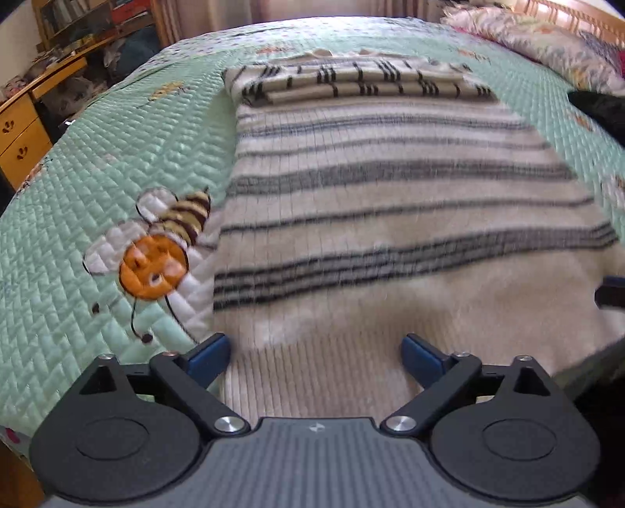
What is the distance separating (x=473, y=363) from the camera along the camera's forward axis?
0.283 feet

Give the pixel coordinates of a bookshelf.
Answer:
(90, 19)

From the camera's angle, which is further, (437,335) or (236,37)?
(236,37)

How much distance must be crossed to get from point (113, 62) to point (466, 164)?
7.431ft

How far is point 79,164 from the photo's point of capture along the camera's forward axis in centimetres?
32.2

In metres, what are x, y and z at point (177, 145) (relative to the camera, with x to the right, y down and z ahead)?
(-0.166, -0.149, 0.299)

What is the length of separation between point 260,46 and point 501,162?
748mm

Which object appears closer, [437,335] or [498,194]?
[437,335]

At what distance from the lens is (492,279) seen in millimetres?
160

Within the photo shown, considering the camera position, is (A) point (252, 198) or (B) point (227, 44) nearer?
(A) point (252, 198)

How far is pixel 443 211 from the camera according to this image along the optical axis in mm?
192

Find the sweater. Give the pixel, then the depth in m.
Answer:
(383, 218), 0.189 m

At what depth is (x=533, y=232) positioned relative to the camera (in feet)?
0.59

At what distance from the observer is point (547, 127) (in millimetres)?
316

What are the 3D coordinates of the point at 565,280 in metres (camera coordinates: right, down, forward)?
(0.182, 0.008, 0.156)

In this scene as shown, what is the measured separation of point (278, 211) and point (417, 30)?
47.73 inches

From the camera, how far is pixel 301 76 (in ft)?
1.06

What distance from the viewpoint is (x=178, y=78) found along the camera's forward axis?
50.4cm

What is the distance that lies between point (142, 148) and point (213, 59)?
485 mm
